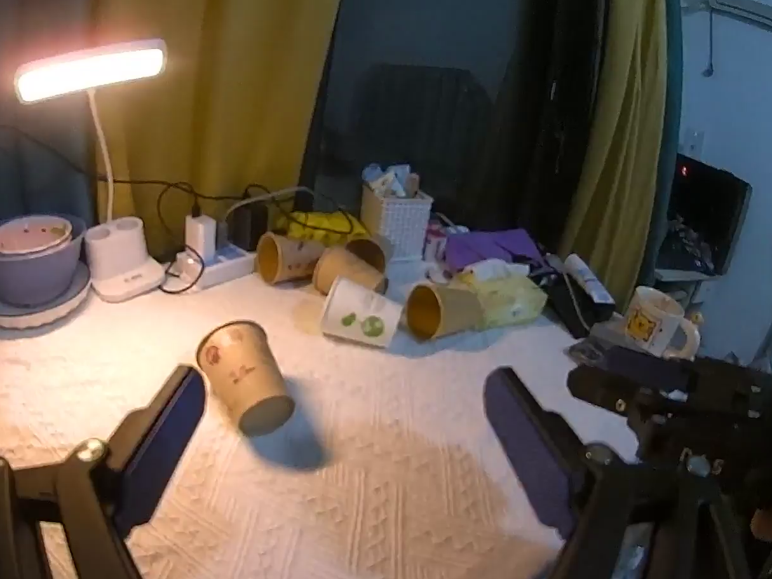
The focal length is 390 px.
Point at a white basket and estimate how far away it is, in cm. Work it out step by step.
Position in the image: (402, 220)
Opposite edges: (361, 219), (426, 227)
Span in pixels = √((426 − 361)² + (227 − 219)²) = 65 px
True span ≈ 11.4 cm
Distance from the camera = focal length × true span ÷ span in pixels = 390 × 11.4 ÷ 65 = 68.4 cm
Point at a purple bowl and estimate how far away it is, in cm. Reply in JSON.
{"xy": [32, 280], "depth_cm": 34.0}
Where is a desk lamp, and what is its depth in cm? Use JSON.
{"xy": [123, 269], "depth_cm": 47.5}
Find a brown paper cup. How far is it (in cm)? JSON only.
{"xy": [236, 361], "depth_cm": 30.3}
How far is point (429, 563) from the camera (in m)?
0.21
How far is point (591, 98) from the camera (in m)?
0.93
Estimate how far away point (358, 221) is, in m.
0.72
